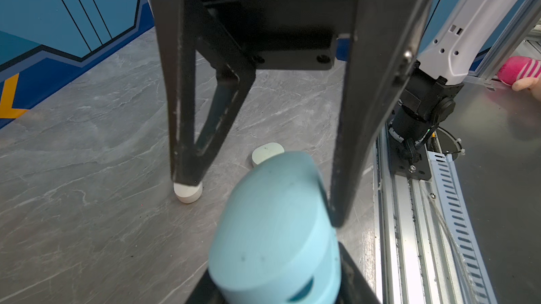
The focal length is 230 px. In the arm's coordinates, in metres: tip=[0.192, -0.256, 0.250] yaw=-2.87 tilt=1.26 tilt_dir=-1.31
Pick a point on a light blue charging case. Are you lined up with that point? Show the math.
Light blue charging case: pixel (297, 275)
Where the gripper would land if lowered vertically: (279, 256)
Offset right in the picture ≈ 0.004 m
Offset up in the picture ≈ -0.015 m
Picture right, in the arm's axes = (cos(yaw), sin(yaw)) = (cos(-2.87), sin(-2.87)) = (-0.963, -0.268)
Picture up, in the arm's axes = (-sin(yaw), cos(yaw)) = (0.268, -0.963)
Move = offset right × picture right + offset up × picture up = 0.004 × (-0.963, -0.268) + (-0.015) × (0.268, -0.963) = (-0.008, 0.013) m
Target = tip + move = (0.192, -0.256) + (-0.008, 0.013) = (0.184, -0.243) m
Distance to move = √((-0.008)² + 0.013²) = 0.015 m
Lined up (within 0.02 m)? 0.015 < 0.02, so yes
